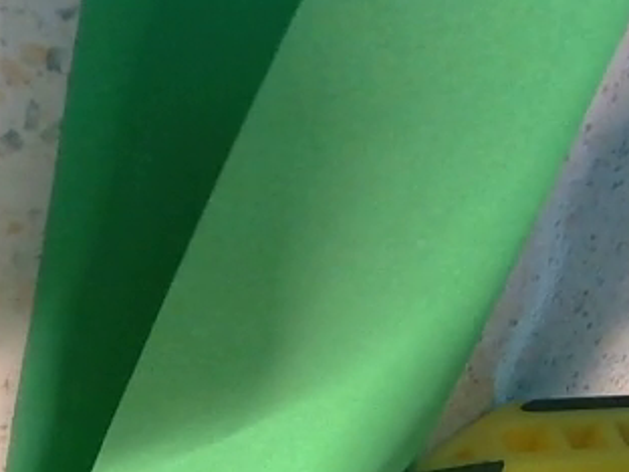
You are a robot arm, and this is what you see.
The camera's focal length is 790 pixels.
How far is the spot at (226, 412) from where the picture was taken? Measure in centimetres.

10.7 centimetres

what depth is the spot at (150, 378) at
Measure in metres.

0.093 metres

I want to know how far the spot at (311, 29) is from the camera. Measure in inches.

3.5 inches

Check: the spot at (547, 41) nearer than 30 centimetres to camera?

yep

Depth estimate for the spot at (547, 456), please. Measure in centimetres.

16.8 centimetres

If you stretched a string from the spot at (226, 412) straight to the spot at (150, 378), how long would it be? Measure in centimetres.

1.7 centimetres

